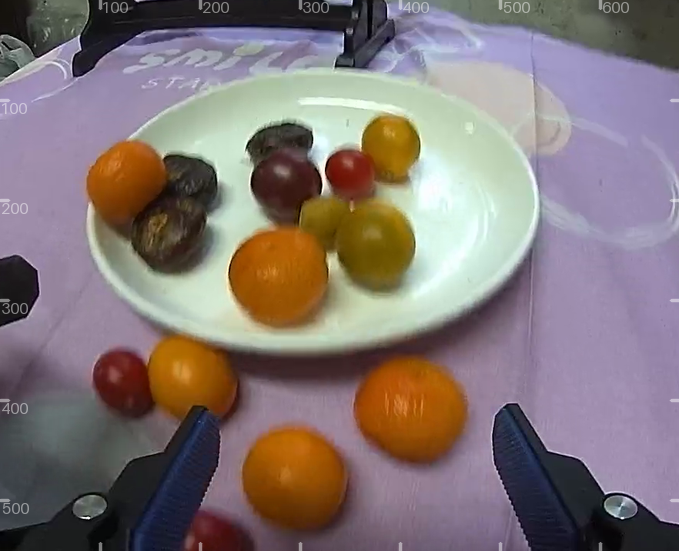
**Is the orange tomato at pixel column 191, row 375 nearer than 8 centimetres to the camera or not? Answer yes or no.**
No.

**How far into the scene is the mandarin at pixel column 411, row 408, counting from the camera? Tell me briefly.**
About 16.2 centimetres from the camera.

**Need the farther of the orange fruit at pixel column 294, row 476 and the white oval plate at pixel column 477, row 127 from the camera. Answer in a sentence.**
The white oval plate is deeper.

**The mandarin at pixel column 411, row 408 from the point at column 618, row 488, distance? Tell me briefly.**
Looks like 9.8 centimetres.

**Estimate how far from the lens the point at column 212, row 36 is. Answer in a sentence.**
I'd say 48.7 centimetres.

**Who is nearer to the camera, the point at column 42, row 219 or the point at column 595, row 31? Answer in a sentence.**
The point at column 42, row 219 is the nearer one.

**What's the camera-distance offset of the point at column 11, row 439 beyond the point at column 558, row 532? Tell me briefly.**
Approximately 10.8 centimetres.

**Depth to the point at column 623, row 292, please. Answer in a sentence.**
I'd estimate 22.4 centimetres.

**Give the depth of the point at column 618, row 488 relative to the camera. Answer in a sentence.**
The camera is 15.6 centimetres from the point at column 618, row 488.

